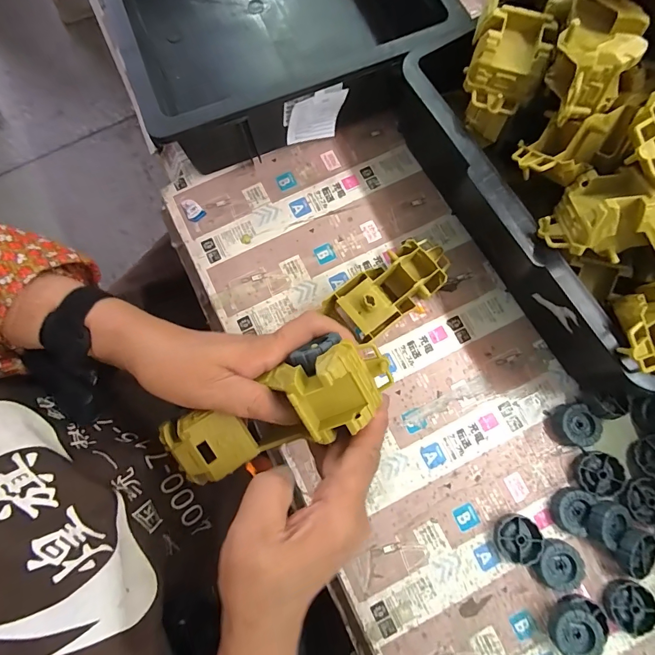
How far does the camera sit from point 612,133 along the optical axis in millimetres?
286

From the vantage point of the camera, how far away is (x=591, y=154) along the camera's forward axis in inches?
11.67

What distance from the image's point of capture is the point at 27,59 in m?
1.472

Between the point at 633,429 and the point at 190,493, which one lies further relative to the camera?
the point at 633,429

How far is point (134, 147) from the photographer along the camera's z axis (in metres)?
1.318

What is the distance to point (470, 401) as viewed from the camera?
381 mm

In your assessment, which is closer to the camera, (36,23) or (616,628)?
(616,628)

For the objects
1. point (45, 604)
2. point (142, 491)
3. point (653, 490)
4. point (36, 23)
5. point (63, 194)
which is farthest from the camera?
point (36, 23)

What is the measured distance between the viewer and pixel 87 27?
1458mm

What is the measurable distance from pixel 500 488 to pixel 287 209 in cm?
34.8

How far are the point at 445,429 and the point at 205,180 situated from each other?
365 millimetres

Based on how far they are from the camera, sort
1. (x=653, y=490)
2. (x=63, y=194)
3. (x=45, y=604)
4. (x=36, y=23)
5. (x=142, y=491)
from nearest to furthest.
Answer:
(x=45, y=604)
(x=142, y=491)
(x=653, y=490)
(x=63, y=194)
(x=36, y=23)

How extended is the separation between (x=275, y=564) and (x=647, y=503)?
344 mm

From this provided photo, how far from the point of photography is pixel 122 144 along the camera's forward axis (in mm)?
1329

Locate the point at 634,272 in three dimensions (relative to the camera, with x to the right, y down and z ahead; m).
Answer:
(0.246, -0.044, 0.316)

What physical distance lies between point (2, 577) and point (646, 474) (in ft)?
1.562

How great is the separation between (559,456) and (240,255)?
1.214ft

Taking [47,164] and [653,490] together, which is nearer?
[653,490]

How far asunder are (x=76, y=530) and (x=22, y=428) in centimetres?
7.1

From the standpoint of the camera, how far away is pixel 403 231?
0.419 metres

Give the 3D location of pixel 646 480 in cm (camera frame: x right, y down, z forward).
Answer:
(28.5, 13.7, 35.1)

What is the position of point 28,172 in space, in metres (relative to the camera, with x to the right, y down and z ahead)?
(-1.010, -0.524, 1.328)

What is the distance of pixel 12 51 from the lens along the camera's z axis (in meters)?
1.488
